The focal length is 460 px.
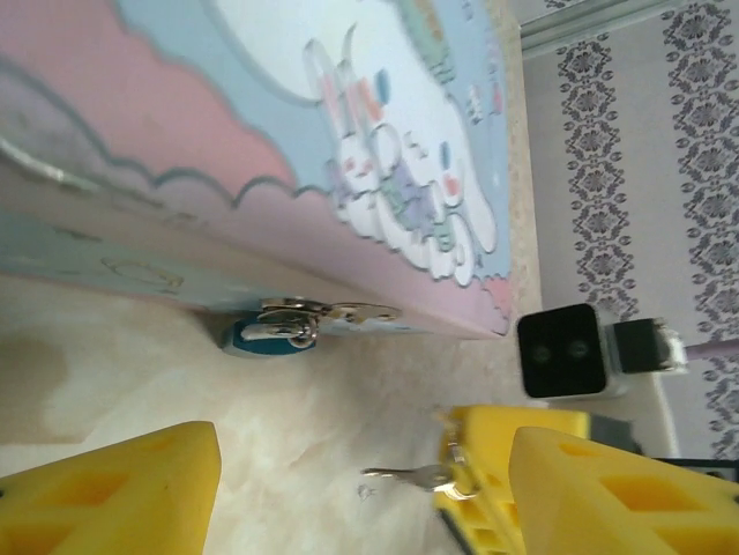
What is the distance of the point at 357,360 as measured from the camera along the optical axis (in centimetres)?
21.6

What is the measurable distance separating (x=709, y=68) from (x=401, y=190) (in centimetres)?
69.5

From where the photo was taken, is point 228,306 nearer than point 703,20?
Yes

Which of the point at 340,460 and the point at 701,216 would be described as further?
the point at 701,216

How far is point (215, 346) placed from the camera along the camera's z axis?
0.147 metres

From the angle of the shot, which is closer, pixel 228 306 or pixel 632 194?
pixel 228 306

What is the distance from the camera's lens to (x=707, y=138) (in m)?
0.574

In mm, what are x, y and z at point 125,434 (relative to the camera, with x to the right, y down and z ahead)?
(-63, 41, 120)

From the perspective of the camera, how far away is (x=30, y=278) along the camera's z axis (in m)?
0.103

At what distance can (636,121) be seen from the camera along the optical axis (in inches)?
24.32

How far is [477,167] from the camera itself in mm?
151

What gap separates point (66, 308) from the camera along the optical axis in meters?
0.110

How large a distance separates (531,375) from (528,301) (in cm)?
32.8

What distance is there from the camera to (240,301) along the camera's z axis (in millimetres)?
112

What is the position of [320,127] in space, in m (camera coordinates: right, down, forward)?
(-0.007, -0.026, 0.077)

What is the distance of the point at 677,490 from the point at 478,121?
0.409 feet

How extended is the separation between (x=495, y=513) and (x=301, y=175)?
0.117 metres

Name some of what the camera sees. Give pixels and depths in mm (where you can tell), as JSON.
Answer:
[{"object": "padlock", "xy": [270, 334], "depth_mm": 120}, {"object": "tin", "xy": [346, 139], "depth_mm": 84}, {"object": "key", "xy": [405, 472]}]
